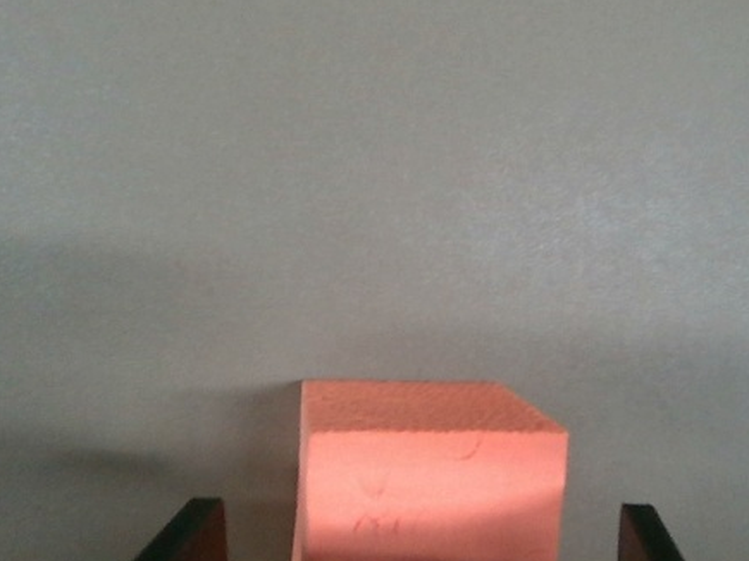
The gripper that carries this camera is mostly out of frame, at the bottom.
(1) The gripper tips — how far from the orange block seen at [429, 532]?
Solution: Approx. 0.025 m
